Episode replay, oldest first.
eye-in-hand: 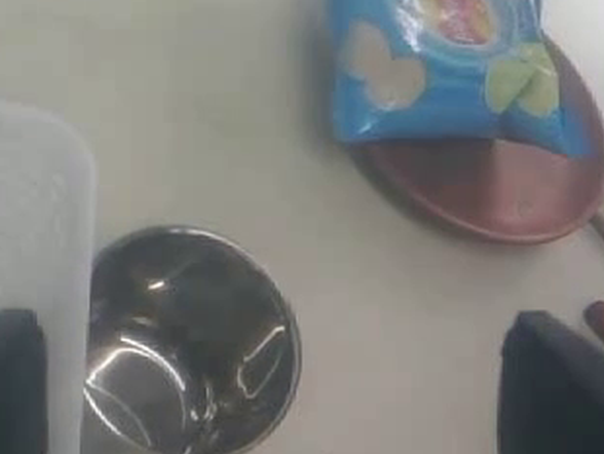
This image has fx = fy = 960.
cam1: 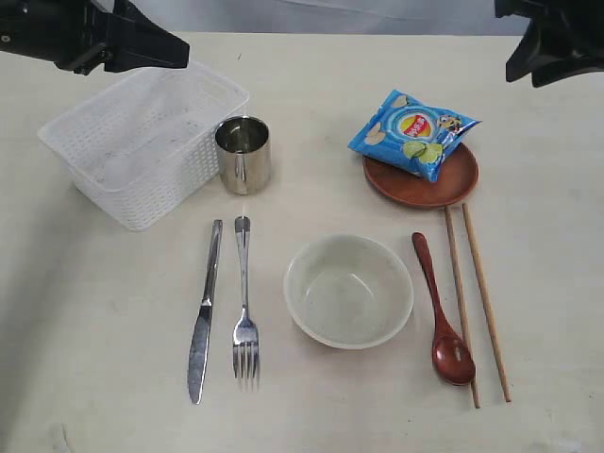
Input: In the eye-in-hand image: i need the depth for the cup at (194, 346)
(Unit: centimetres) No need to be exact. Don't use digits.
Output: thirty-one centimetres
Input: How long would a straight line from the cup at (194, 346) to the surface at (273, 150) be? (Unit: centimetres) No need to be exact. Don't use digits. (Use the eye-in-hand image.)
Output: twelve centimetres
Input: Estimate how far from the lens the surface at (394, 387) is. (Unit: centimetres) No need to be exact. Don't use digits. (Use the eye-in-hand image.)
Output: thirty-eight centimetres
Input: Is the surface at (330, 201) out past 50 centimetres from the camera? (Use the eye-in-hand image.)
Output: no
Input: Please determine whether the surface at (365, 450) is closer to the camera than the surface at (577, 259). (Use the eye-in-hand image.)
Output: yes
